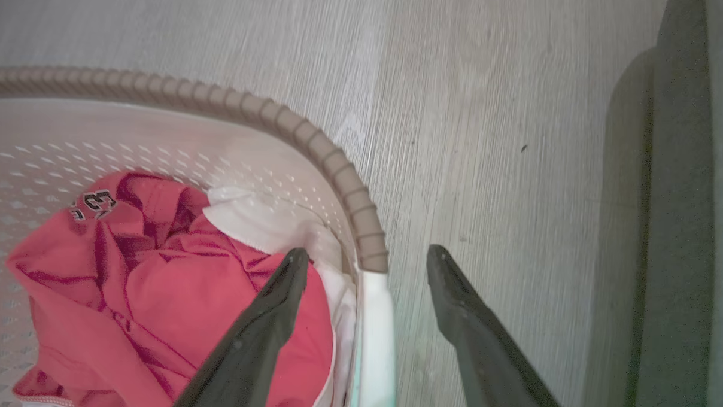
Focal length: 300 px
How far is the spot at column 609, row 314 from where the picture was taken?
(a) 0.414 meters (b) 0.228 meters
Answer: b
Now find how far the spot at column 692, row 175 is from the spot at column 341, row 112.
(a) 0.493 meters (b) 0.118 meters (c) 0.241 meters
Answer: c
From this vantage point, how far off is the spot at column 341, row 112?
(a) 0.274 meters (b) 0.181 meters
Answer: a
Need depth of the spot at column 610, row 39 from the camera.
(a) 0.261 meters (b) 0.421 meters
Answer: a
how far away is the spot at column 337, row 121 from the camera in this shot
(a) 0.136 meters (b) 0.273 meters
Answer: b
